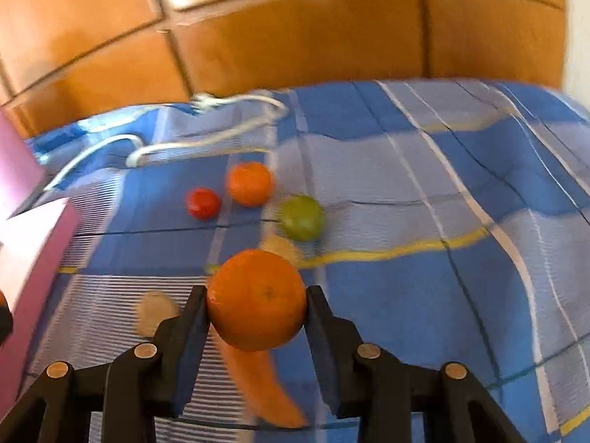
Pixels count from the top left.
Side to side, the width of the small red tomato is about 0.029 m.
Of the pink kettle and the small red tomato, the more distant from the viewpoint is the pink kettle.
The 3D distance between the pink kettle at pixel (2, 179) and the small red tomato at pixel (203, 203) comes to 0.340 m.
